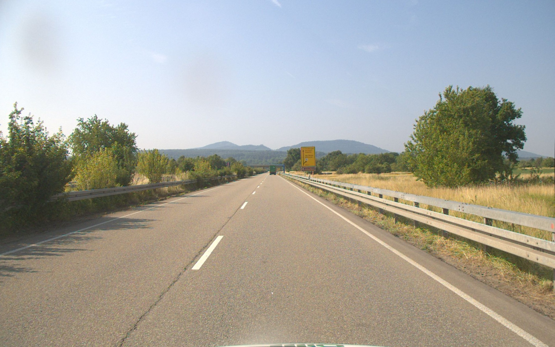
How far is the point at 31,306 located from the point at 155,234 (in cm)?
590

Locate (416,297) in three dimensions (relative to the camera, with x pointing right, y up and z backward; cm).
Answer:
(167, -149, -577)

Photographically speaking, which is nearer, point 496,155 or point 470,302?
point 470,302

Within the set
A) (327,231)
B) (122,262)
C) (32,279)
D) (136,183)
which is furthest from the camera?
(136,183)

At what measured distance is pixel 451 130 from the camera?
41640 mm

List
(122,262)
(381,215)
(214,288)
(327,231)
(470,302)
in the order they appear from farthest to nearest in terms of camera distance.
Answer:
(381,215)
(327,231)
(122,262)
(214,288)
(470,302)

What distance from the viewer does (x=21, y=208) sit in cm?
1243

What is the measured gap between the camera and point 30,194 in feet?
40.8

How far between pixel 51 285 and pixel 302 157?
72487 millimetres

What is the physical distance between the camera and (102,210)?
18.2 m

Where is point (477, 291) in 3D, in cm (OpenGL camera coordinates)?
(251, -148, -600)

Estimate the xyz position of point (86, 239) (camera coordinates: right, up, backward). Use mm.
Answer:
(-4302, -1449, -10254)

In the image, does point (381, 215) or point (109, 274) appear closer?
point (109, 274)

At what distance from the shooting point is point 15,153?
12.8 metres

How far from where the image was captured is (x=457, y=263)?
8.20 m

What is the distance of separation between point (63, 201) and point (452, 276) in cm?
1122

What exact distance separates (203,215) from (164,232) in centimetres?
445

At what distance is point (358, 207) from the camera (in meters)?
20.0

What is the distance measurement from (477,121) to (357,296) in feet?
138

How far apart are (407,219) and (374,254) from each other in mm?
5241

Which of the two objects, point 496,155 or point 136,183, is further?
point 496,155

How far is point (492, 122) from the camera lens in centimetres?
5225

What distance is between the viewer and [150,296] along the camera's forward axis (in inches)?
225
